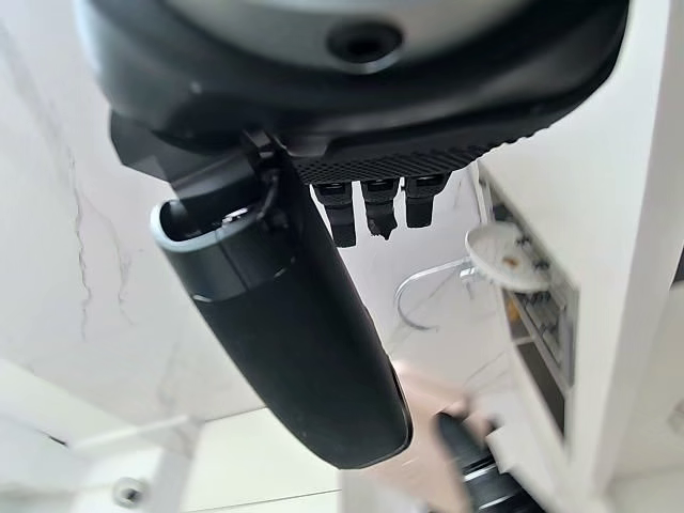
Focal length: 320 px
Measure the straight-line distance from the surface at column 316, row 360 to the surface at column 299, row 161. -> ~4.5 centimeters
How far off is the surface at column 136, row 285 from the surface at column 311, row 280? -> Around 102.9 centimeters.
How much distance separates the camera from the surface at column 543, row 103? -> That's 5.3 centimeters.
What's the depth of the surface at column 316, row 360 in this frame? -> About 7.6 centimeters.
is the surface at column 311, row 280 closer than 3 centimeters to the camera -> No
